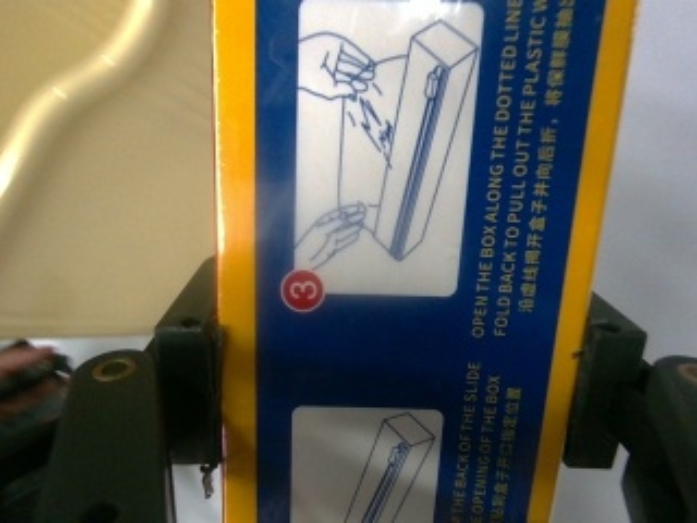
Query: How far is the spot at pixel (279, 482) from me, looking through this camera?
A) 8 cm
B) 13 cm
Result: A
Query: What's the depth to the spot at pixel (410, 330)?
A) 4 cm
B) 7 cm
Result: B
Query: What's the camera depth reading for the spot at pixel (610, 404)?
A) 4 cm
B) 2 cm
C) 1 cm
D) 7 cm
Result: D
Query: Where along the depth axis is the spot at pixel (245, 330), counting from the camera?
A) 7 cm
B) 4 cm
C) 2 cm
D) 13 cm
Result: A
